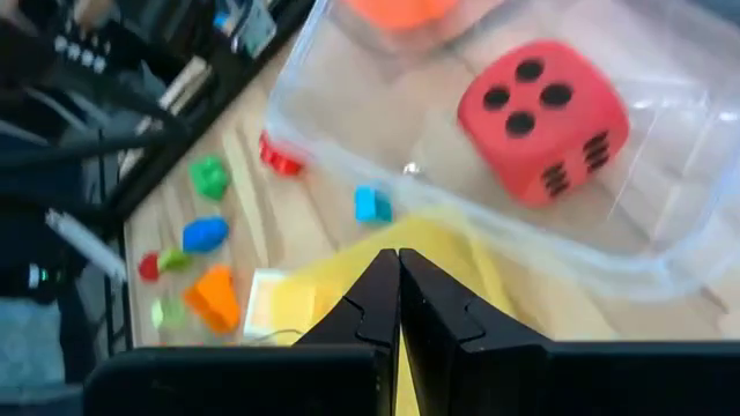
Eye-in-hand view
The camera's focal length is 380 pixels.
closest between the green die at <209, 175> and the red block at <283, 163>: the red block
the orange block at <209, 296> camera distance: 42.5 cm
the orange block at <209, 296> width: 6.4 cm
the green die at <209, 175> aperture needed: 4.6 cm
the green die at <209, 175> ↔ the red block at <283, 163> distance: 14.3 cm
